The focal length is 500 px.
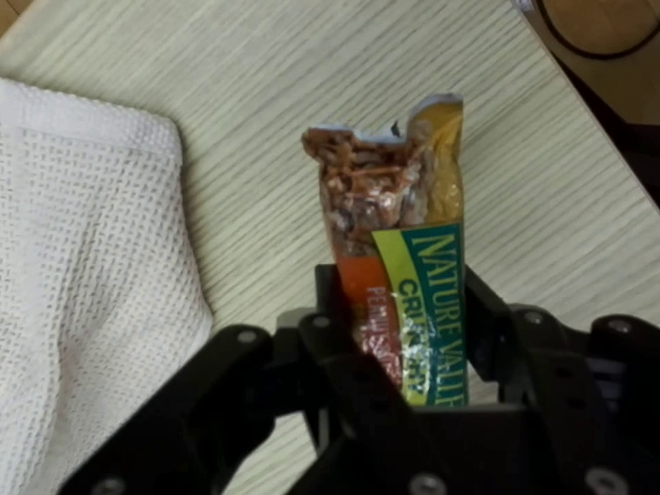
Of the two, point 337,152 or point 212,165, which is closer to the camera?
point 337,152

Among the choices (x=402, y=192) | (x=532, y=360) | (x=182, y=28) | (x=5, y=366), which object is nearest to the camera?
(x=532, y=360)

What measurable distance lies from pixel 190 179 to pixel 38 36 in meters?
0.094

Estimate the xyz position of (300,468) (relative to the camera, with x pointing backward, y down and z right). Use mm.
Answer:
(-272, 120, -16)

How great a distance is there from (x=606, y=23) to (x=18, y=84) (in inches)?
36.69

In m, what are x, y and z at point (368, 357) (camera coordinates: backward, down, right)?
(-0.102, 0.022, 0.008)

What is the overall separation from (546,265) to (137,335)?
19.5 cm

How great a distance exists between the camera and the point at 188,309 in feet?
0.765

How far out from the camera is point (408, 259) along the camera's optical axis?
0.144m

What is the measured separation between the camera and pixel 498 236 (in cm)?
23.1

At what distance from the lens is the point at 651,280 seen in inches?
9.13

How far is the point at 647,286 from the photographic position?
233 millimetres

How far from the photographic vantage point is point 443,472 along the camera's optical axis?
72 mm

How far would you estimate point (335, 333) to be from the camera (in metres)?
0.122

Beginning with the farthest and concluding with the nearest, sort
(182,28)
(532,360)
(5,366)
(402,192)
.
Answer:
1. (5,366)
2. (182,28)
3. (402,192)
4. (532,360)

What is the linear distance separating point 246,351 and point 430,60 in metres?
0.155

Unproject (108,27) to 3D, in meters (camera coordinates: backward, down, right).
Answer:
(-0.217, -0.098, -0.098)

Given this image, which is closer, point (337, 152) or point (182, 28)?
point (337, 152)

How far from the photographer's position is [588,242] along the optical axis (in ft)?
0.751

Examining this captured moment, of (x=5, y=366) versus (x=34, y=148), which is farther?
(x=5, y=366)

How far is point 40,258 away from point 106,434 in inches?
4.51

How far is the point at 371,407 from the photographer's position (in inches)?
3.42

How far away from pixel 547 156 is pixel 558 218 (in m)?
0.028
